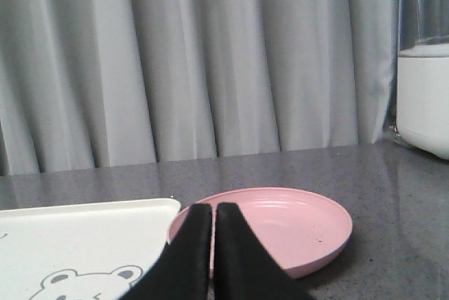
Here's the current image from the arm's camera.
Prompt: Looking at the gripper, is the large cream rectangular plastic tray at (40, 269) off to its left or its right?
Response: Left.

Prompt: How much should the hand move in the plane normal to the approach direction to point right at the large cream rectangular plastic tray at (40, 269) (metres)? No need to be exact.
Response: Left 0.19 metres, then down 0.22 metres.

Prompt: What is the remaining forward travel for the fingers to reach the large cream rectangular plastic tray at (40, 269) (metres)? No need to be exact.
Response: ~0.25 metres.

